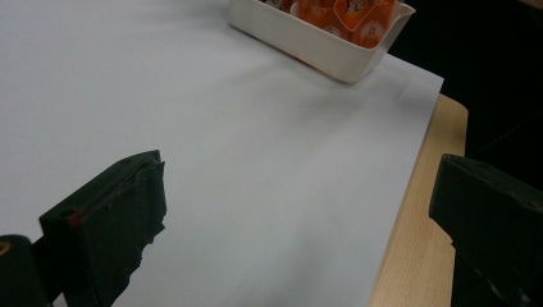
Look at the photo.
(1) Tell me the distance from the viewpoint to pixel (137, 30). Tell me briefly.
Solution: Roughly 0.328 m.
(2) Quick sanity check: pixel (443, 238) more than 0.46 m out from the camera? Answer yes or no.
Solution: No
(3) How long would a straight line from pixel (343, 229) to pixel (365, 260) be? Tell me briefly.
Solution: ~0.023 m
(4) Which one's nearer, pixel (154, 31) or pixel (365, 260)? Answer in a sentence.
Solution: Pixel (365, 260) is closest.
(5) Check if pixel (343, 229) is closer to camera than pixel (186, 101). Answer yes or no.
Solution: Yes
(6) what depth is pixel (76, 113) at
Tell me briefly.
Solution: Depth: 0.205 m.
